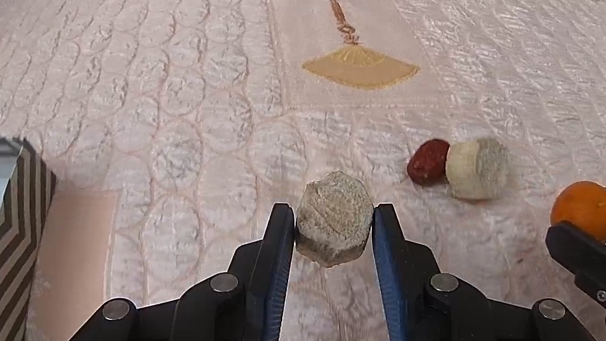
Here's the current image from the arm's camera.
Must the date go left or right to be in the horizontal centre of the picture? Left.
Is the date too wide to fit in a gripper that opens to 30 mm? No.
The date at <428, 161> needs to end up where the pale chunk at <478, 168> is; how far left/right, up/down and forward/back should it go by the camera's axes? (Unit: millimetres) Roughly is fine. 21 mm to the right, then 3 mm down, then 14 mm back.
